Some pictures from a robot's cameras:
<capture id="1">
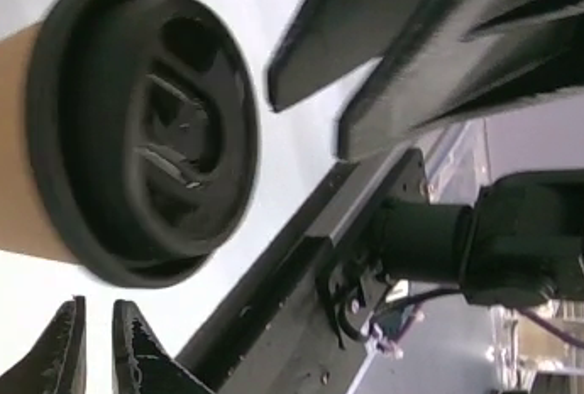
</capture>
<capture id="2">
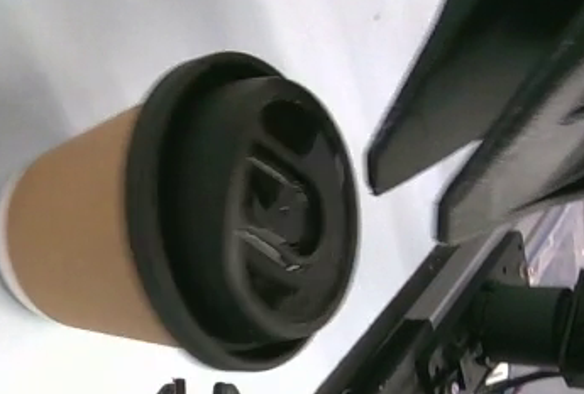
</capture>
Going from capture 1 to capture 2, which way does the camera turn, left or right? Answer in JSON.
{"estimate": "left"}
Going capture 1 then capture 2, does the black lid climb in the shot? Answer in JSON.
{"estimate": "no"}
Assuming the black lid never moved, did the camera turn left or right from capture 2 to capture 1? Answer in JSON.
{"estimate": "right"}
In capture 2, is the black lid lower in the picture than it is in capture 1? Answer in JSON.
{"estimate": "yes"}
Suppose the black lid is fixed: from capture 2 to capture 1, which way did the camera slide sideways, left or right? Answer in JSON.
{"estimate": "right"}
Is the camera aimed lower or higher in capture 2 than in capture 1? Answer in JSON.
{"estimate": "higher"}
